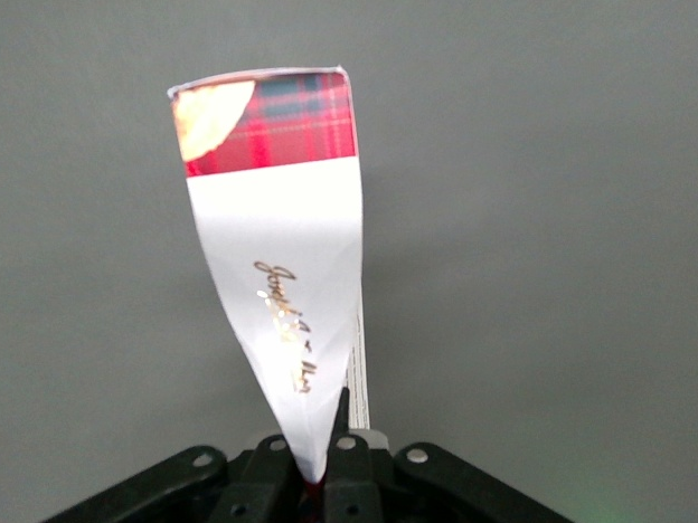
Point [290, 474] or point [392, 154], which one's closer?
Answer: Point [290, 474].
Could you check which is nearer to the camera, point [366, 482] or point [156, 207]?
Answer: Point [366, 482].
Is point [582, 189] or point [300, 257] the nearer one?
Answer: Point [300, 257].
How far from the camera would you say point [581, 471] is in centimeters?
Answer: 43.4cm.
